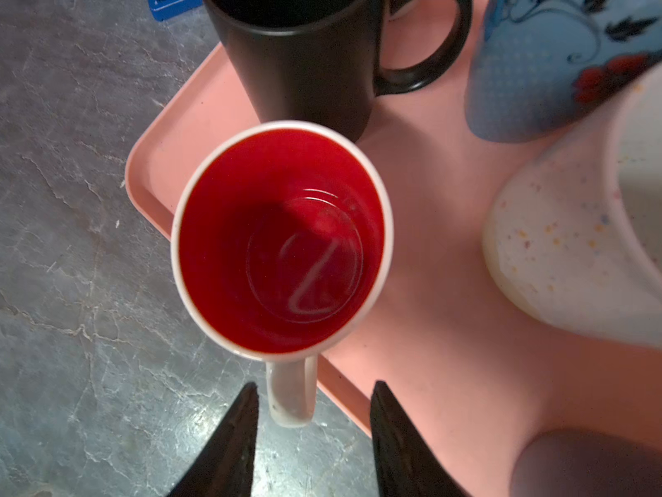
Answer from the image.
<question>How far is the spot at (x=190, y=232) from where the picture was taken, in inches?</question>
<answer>3.9 in</answer>
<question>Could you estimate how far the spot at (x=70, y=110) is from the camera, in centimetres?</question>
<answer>21.1 cm</answer>
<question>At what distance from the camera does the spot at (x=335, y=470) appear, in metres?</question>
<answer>0.167 m</answer>
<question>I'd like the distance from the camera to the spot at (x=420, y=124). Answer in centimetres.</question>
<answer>19.3 cm</answer>
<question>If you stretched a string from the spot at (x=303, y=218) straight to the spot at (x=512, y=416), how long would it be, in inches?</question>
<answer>6.1 in</answer>
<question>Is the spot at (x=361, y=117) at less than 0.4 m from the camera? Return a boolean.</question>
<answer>true</answer>
